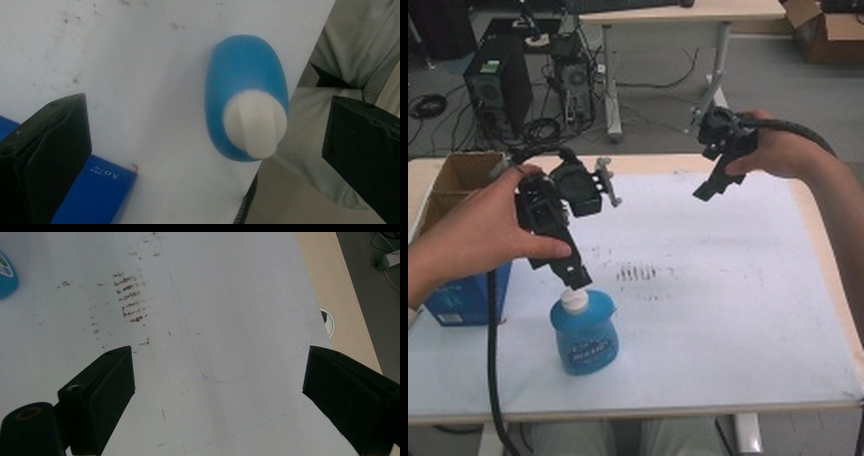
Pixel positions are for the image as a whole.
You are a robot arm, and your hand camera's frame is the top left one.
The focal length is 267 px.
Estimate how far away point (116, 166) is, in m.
0.347
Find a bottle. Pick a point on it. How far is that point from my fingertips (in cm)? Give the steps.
Where the fingertips would meet: pixel (202, 104), depth ≈ 11.4 cm
Bottle: pixel (247, 101), depth ≈ 14.2 cm
Forward = object depth - fingertip depth = 14.2 - 11.4 = 2.8 cm
Right of the fingertips ≈ 2.6 cm
Down from the fingertips ≈ 0.0 cm
Straight-line distance = sqrt(forward^2 + right^2 + down^2) = sqrt(2.8^2 + 2.6^2 + 0.0^2) = 3.8 cm
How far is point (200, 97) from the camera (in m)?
0.331
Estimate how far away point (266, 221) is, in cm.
103.2
